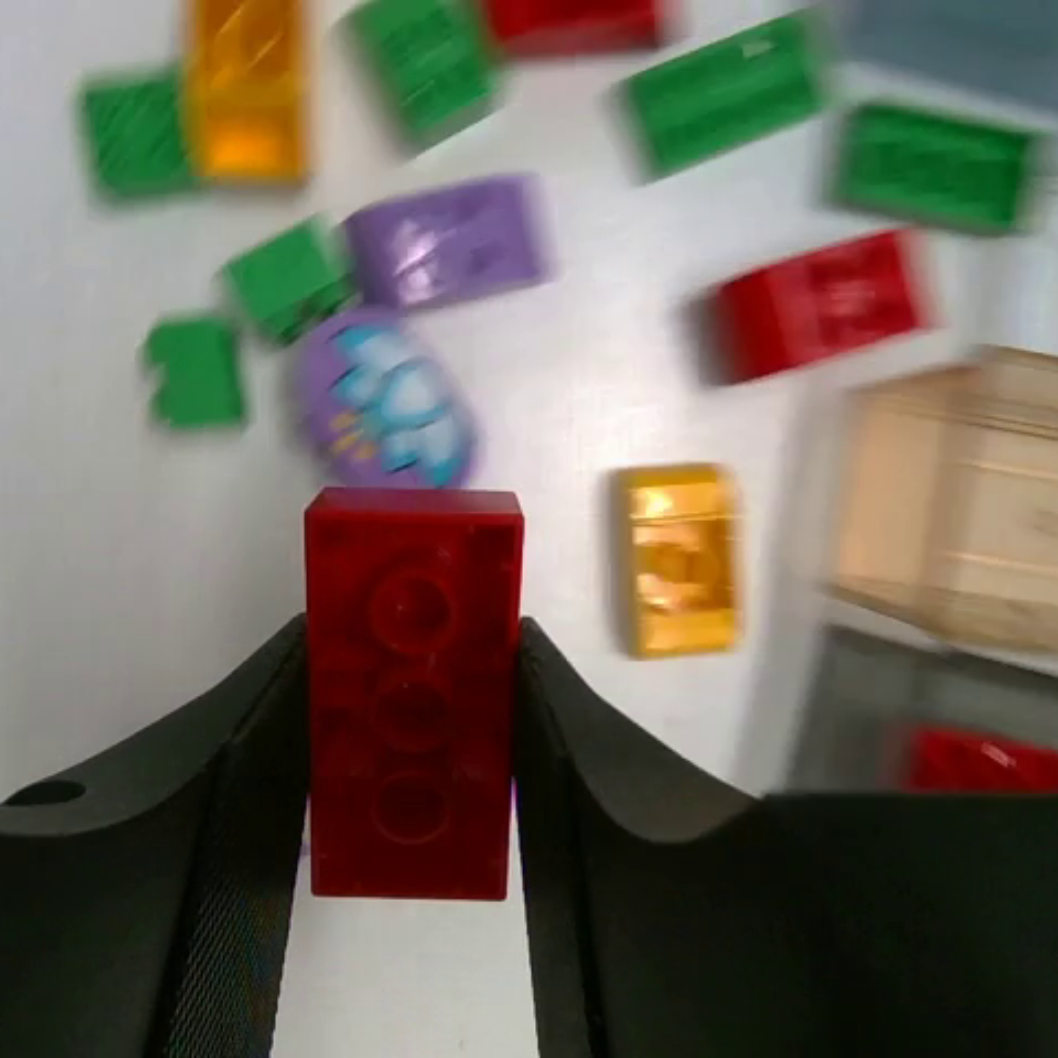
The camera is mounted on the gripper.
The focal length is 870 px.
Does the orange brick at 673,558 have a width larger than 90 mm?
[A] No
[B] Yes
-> A
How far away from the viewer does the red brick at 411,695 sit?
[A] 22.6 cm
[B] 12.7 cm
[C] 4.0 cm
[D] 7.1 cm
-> B
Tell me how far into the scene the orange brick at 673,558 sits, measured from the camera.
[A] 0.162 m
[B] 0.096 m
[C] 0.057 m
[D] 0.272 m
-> D
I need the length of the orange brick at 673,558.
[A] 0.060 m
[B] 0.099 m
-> A
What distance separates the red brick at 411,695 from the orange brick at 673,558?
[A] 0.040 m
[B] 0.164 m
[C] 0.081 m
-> B
